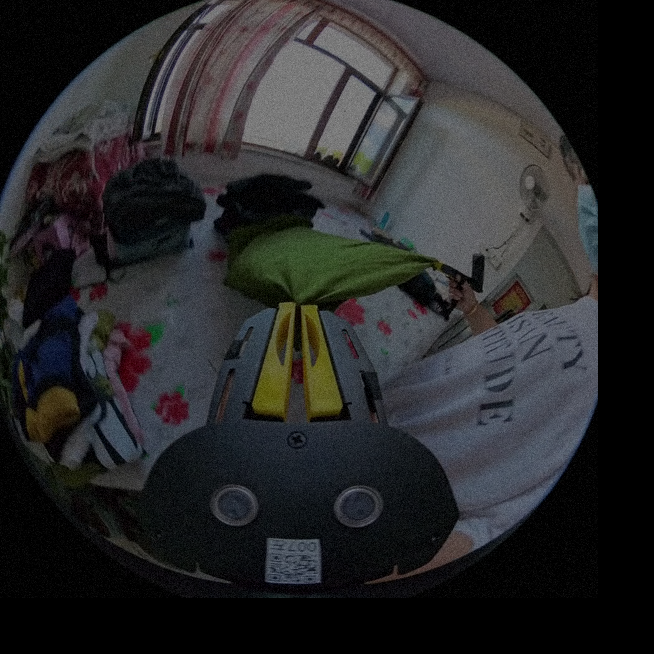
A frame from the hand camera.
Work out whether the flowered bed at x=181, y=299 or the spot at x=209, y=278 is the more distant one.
the spot at x=209, y=278
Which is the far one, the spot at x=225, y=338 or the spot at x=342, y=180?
the spot at x=342, y=180
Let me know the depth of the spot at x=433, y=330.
about 938 mm
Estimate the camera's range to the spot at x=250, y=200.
about 568 mm
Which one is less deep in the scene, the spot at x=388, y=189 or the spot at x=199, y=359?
the spot at x=199, y=359
